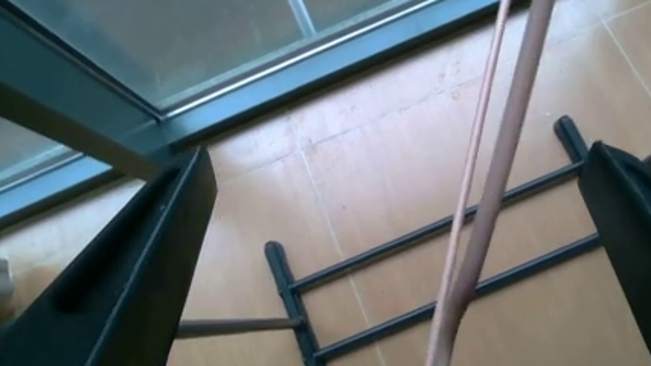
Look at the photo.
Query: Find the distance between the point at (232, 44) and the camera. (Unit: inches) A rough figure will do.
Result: 45
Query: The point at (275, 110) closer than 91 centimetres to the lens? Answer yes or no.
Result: No
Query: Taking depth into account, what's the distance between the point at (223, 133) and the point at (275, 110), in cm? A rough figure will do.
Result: 14
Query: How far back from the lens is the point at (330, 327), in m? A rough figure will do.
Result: 1.11
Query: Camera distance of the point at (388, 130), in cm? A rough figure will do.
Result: 119
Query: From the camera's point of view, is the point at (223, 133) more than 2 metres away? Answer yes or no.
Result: No
